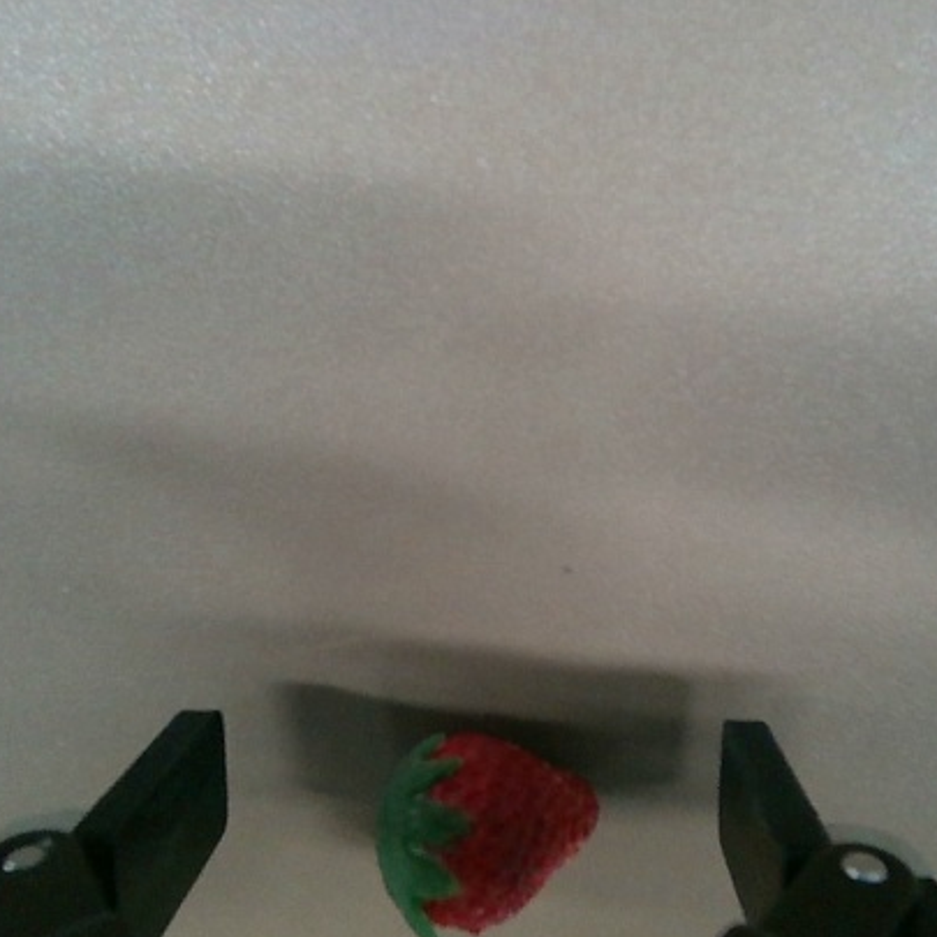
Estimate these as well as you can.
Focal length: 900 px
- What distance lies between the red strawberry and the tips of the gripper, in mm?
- 25 millimeters
